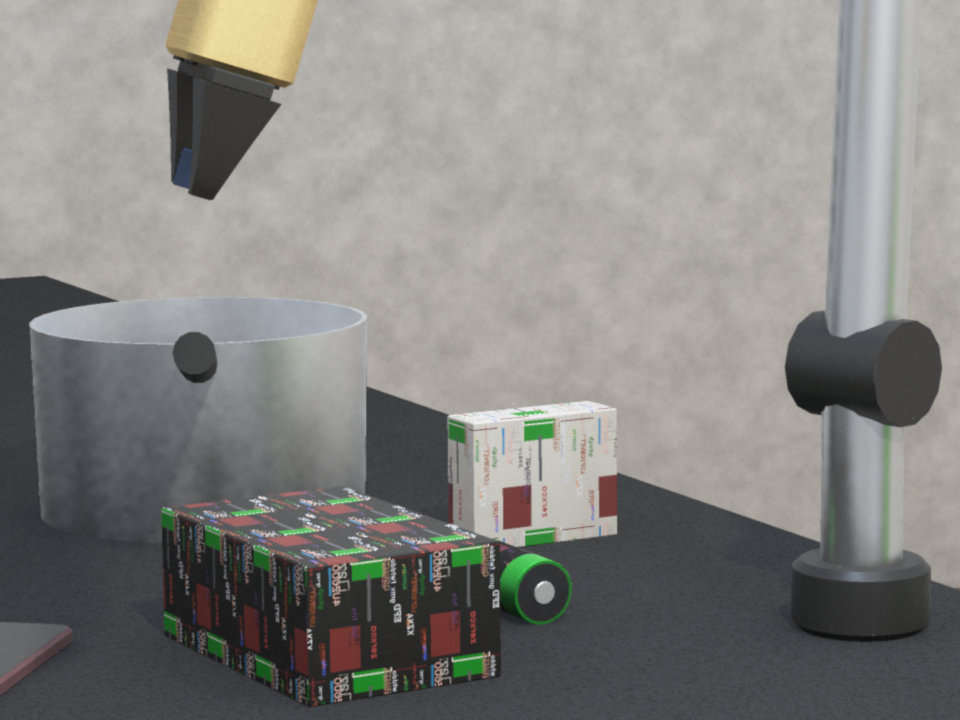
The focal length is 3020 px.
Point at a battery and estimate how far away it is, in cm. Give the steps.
Position in the image: (532, 585)
Opposite edges: (514, 615), (537, 555)
Apparent span = √((537 - 514)² + (615 - 555)²) = 64 px
Physical span ≈ 3.2 cm
Distance = focal length · physical span / apparent span = 3020 · 3.2 / 64 = 151.0 cm
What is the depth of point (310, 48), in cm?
486.9
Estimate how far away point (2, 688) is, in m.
1.393
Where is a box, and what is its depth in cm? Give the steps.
Position in the image: (534, 473)
Opposite edges: (448, 474), (616, 474)
Apparent span = 616 - 448 = 168 px
Physical span ≈ 9.8 cm
Distance = focal length · physical span / apparent span = 3020 · 9.8 / 168 = 176.2 cm
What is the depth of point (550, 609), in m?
1.521
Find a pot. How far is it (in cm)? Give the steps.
Position in the image: (200, 423)
Opposite edges: (36, 427), (365, 409)
Apparent span = √((365 - 36)² + (427 - 409)²) = 329 px
Physical span ≈ 19.3 cm
Distance = focal length · physical span / apparent span = 3020 · 19.3 / 329 = 177.2 cm
